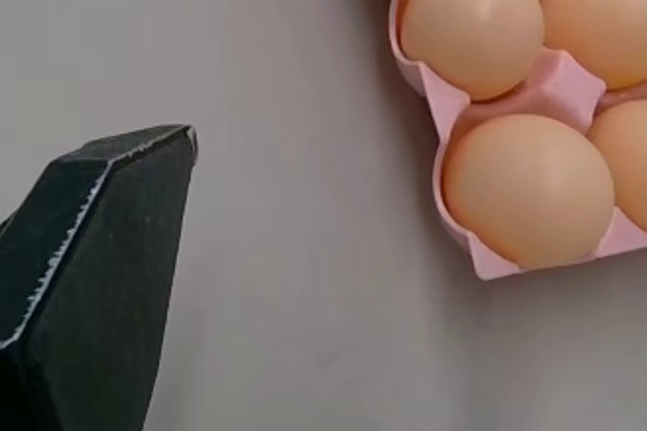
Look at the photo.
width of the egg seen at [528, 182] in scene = 4.2 centimetres.
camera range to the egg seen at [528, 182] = 19.0 centimetres.
